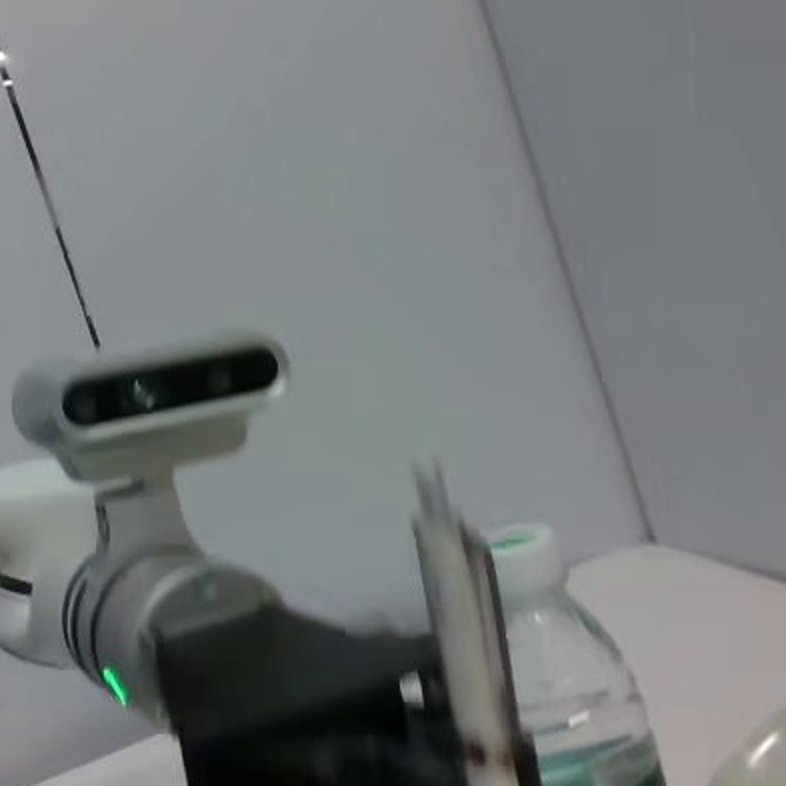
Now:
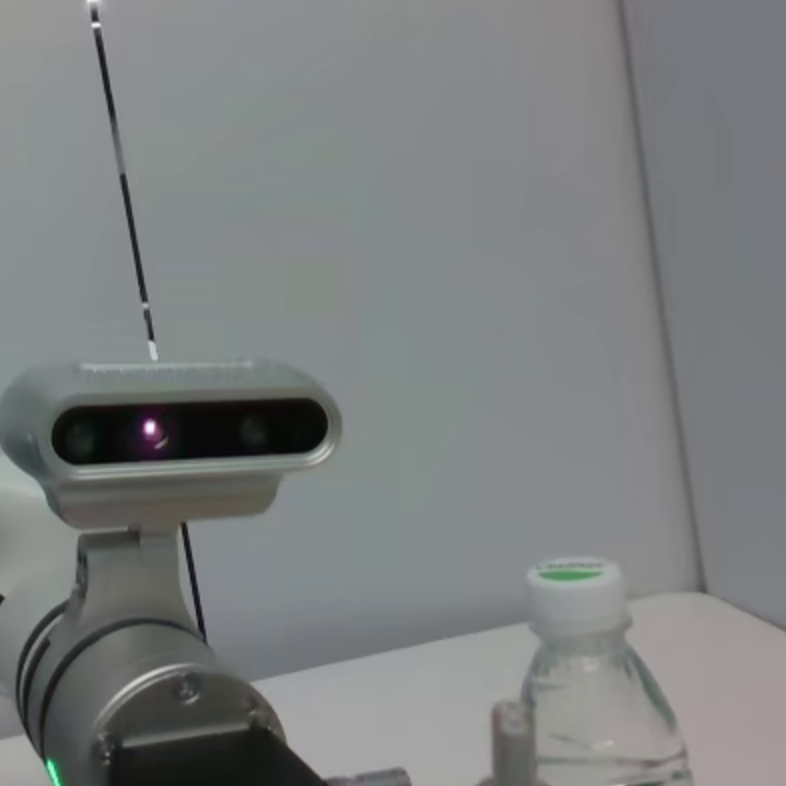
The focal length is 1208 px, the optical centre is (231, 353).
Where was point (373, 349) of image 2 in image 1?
[317, 361]
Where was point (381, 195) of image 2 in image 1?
[304, 218]
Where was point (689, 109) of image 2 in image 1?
[570, 104]
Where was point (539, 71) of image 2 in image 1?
[431, 85]
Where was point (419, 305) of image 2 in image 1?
[353, 314]
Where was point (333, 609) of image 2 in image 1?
[315, 608]
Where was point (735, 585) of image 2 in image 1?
[677, 529]
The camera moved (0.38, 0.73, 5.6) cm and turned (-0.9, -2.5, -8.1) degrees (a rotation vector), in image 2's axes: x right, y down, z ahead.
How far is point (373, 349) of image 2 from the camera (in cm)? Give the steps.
In image 1: (317, 361)
Lens distortion: small
With the camera's turn undone = (317, 361) rotated by (0.9, 2.5, 8.1) degrees = (369, 358)
Shift in y = 358 - 349 = 9 px, too small to triangulate
Depth ≈ 84.4 cm
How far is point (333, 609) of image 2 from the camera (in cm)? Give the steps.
In image 1: (315, 608)
Lens distortion: small
With the camera's turn undone = (315, 608) rotated by (0.9, 2.5, 8.1) degrees = (332, 602)
Shift in y = 602 - 609 = -7 px, too small to triangulate
Depth ≈ 86.3 cm
